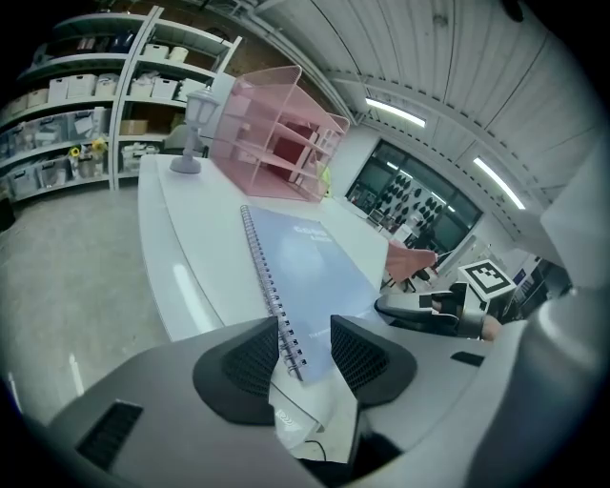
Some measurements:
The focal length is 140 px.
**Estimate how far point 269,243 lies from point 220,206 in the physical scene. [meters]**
0.118m

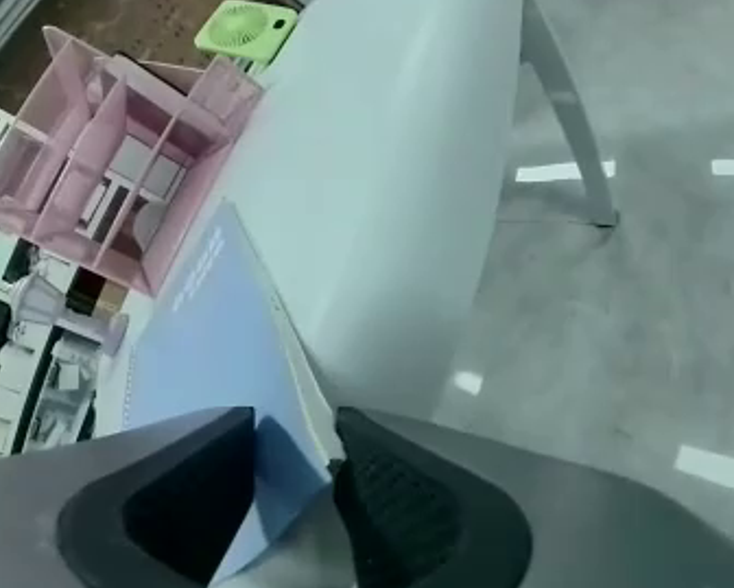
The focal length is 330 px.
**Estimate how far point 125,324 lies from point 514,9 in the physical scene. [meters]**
0.590m

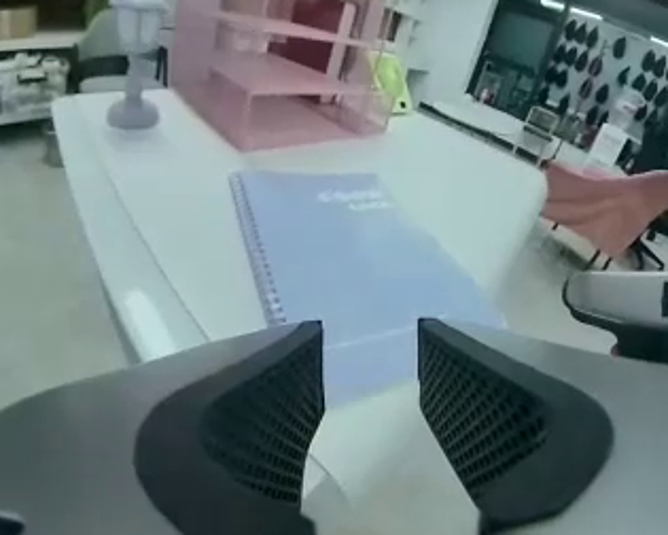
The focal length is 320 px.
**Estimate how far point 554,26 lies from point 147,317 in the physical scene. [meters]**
4.722m

